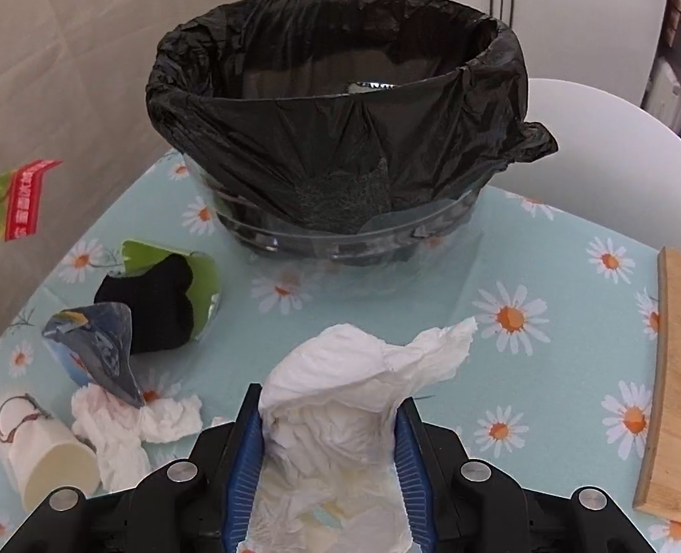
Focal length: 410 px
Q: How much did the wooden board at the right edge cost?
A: Can't tell from the photo
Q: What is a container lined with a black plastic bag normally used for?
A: Holding trash
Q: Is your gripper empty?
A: No, it has crumpled white tissue between its fingers.
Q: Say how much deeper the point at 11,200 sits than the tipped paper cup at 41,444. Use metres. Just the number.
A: 0.050
